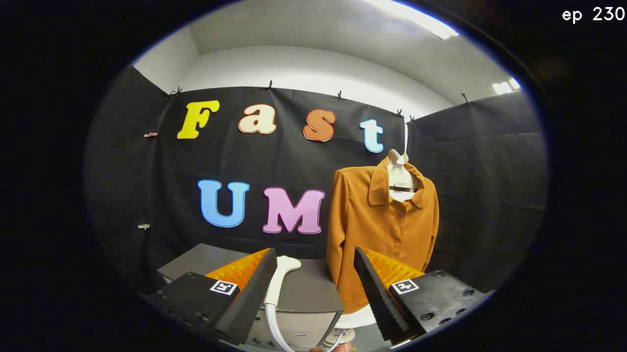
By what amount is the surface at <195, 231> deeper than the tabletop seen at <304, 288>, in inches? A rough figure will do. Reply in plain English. Measured from the camera, the surface at <195, 231> sits behind the tabletop seen at <304, 288> by 12 in.
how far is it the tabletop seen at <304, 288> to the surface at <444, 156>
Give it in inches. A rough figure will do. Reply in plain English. The vector from the tabletop seen at <304, 288> to the surface at <444, 156> has a length of 45 in.
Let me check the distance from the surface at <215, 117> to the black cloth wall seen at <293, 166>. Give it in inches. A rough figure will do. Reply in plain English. The actual distance between the surface at <215, 117> and the black cloth wall seen at <293, 166> is close to 21 in.
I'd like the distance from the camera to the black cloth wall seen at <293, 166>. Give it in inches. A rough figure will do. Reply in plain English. The black cloth wall seen at <293, 166> has a depth from the camera of 31 in.
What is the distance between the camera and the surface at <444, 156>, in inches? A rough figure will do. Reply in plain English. The surface at <444, 156> has a depth from the camera of 32 in.
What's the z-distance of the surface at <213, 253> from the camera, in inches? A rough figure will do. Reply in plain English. Seen from the camera, the surface at <213, 253> lies at a depth of 15 in.
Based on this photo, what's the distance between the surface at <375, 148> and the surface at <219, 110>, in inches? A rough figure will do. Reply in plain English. The estimated distance from the surface at <219, 110> to the surface at <375, 148> is 38 in.
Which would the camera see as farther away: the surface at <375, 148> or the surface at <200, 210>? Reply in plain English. Looking at the surface at <375, 148> and the surface at <200, 210>, the one further back is the surface at <375, 148>.
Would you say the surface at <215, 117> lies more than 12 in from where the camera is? Yep
